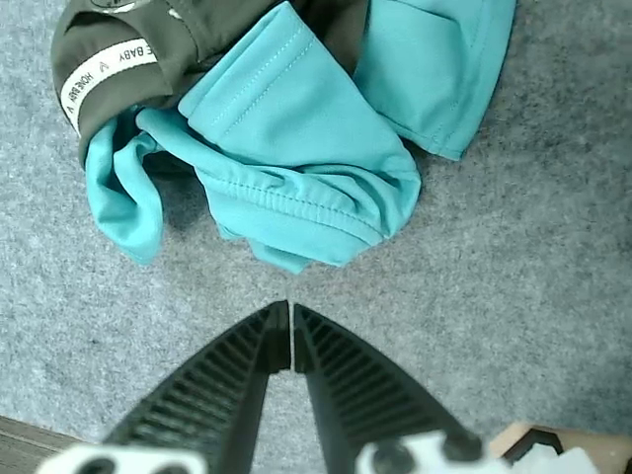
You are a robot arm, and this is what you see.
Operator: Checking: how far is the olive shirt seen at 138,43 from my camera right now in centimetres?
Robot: 18.6 centimetres
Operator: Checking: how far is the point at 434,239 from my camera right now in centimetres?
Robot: 24.7 centimetres
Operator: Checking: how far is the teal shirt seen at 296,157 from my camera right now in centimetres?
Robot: 20.6 centimetres
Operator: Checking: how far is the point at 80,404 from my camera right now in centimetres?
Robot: 31.8 centimetres
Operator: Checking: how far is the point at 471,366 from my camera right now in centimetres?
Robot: 25.2 centimetres
